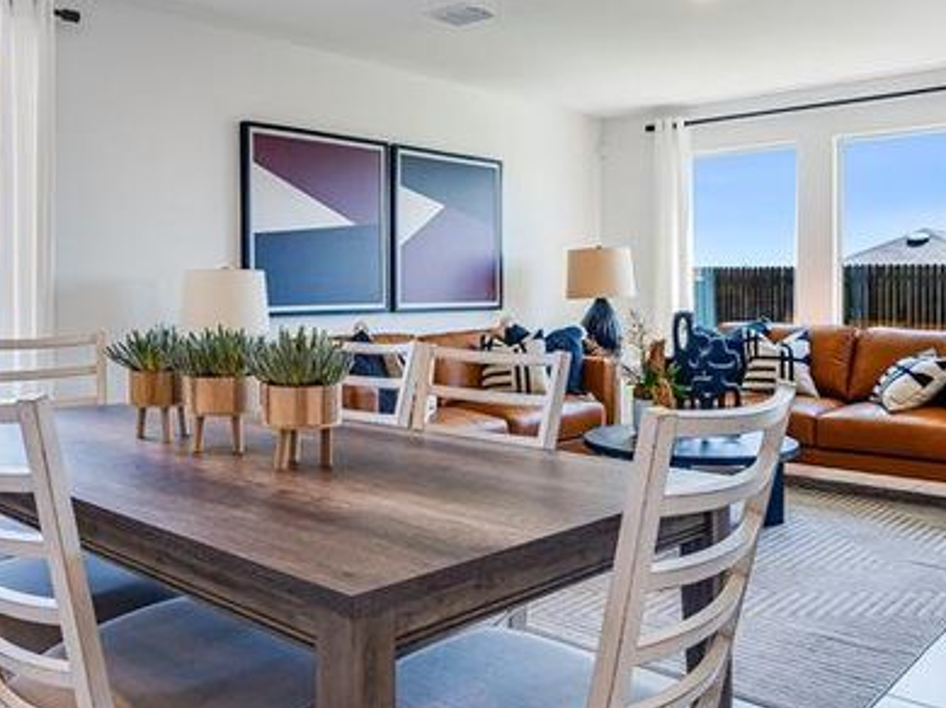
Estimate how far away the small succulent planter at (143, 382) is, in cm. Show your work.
Opposite edges: (160, 325), (167, 442)
Physical size: about 26.1 cm
Size in pixels = sqrt((167 - 160)^2 + (442 - 325)^2) = 117 px
Focal length: about 940 px
Distance = focal length * physical size / size in pixels = 940 * 26.1 / 117 = 209.7 cm
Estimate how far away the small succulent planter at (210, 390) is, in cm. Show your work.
Opposite edges: (203, 328), (200, 452)
Physical size: about 24.9 cm
Size in pixels = sqrt((203 - 200)^2 + (452 - 328)^2) = 124 px
Distance = focal length * physical size / size in pixels = 940 * 24.9 / 124 = 188.8 cm
